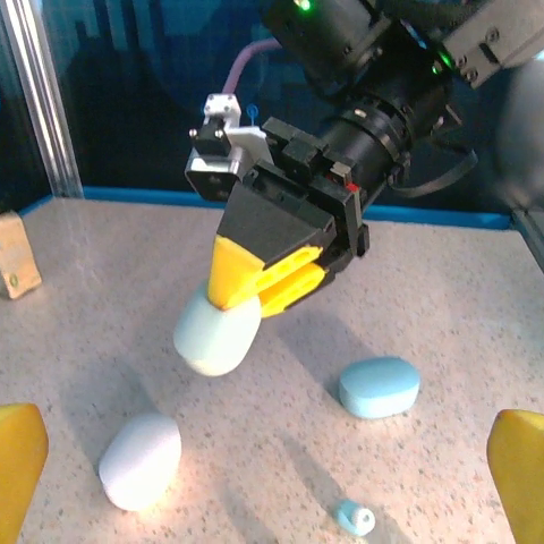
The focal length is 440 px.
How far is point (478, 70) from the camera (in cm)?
24.2
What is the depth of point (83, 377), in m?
0.366
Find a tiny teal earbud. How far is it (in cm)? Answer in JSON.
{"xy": [355, 518], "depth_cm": 24.2}
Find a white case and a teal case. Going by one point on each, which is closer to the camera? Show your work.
White case: pixel (141, 459), depth ≈ 26.7 cm
Teal case: pixel (380, 387), depth ≈ 31.6 cm
Compare the depths: 26.7 < 31.6
Answer: white case
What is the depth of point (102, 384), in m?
0.358
